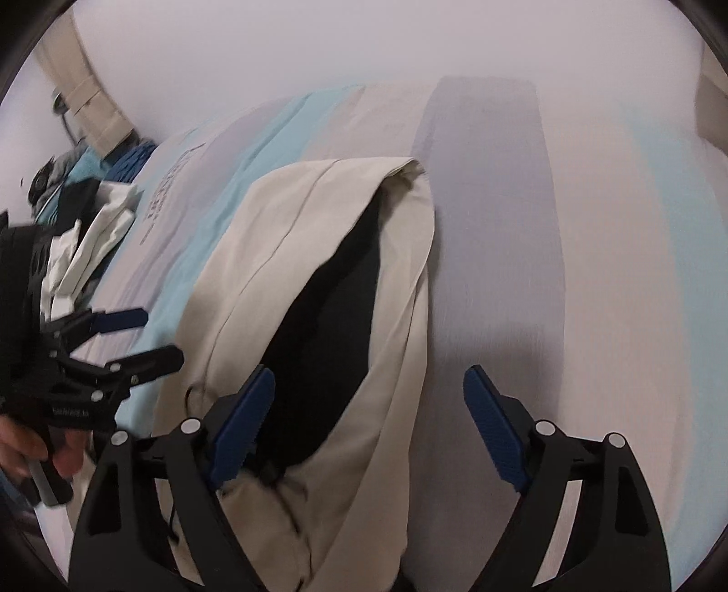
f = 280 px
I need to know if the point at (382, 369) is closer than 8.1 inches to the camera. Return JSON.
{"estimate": true}

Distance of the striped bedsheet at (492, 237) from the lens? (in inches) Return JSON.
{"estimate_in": 7.4}

